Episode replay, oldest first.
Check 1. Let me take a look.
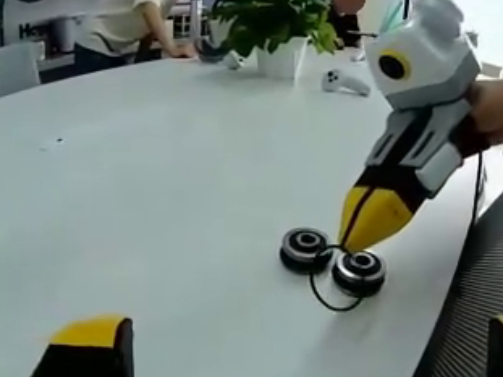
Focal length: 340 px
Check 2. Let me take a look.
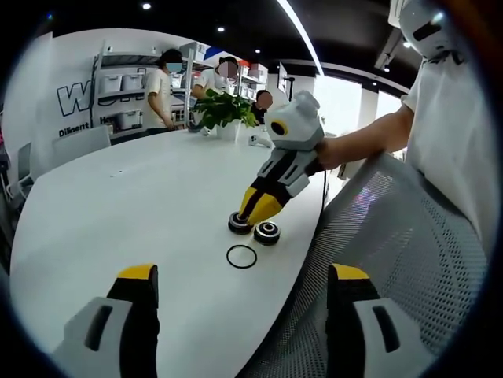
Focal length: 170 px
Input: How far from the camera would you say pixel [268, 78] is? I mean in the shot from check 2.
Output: 478.3cm
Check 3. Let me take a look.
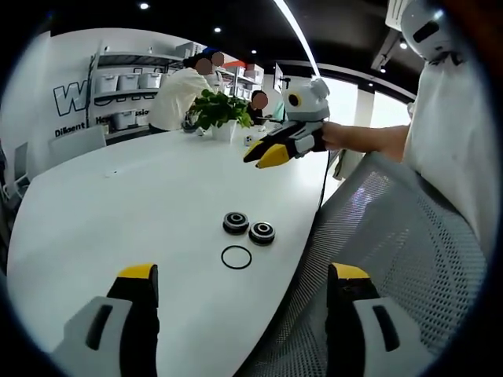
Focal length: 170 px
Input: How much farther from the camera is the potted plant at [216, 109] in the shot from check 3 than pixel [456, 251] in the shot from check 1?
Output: 52.8cm
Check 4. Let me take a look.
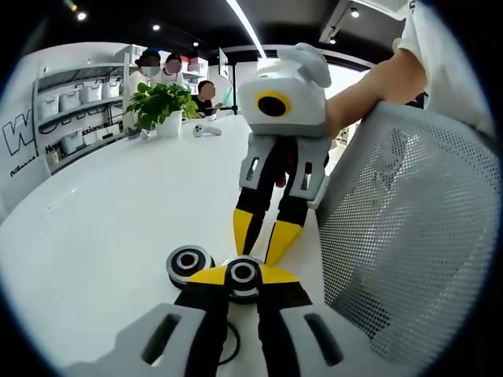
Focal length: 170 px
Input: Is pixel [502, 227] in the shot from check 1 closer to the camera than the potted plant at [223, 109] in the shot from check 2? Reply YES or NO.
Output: YES
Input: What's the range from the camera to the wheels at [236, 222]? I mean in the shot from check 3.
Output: 26.9cm
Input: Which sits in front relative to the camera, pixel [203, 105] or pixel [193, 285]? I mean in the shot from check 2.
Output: pixel [193, 285]
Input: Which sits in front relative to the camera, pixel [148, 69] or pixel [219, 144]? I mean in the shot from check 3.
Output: pixel [219, 144]
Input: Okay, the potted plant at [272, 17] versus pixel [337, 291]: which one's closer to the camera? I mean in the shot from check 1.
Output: pixel [337, 291]
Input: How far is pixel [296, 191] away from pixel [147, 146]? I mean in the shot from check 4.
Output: 66.0cm
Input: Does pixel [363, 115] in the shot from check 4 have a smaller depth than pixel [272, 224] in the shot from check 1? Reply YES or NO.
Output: YES
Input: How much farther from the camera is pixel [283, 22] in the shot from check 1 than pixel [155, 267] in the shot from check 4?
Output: 68.3cm
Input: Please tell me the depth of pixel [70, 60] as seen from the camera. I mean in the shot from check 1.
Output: 191.4cm
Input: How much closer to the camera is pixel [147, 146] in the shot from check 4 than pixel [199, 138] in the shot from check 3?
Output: 37.3cm
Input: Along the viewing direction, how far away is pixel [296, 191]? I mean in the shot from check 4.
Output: 13.8cm
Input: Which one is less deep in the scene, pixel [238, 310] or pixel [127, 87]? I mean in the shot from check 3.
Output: pixel [238, 310]
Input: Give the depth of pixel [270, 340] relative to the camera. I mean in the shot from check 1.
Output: 21.5cm
